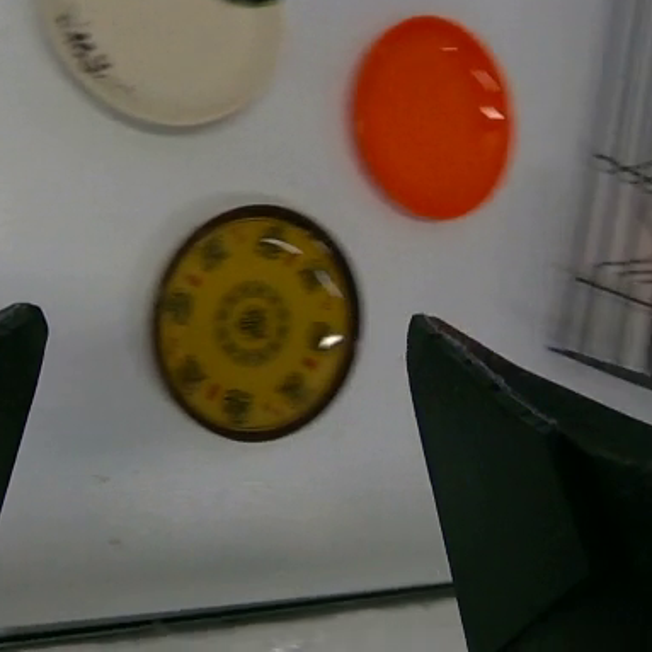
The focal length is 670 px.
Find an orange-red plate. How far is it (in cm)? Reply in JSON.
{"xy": [431, 97], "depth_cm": 52.7}
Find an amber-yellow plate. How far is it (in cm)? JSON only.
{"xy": [257, 295], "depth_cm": 44.5}
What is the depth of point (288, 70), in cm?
47.0
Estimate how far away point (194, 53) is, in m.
0.430
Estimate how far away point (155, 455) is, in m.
0.416
